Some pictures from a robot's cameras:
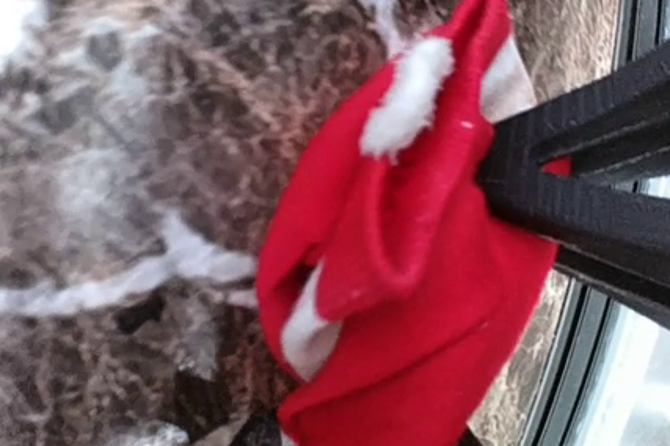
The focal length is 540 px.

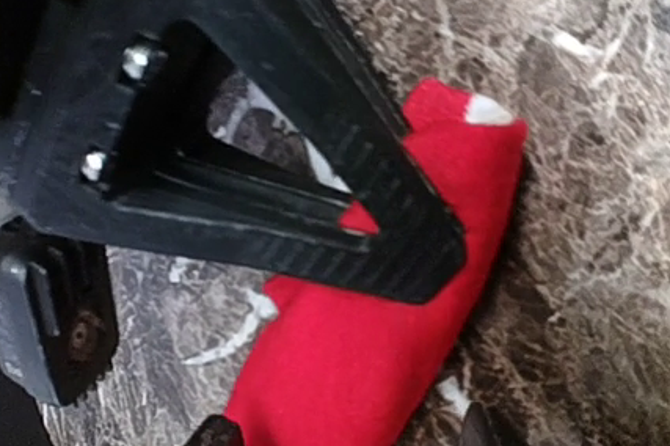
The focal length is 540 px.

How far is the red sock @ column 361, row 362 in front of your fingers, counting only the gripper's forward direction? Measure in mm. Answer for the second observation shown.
15 mm.

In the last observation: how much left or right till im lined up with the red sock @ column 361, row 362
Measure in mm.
Right by 2 mm.

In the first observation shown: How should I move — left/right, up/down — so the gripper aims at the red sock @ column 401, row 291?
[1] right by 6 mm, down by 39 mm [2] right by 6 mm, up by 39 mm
[2] right by 6 mm, up by 39 mm

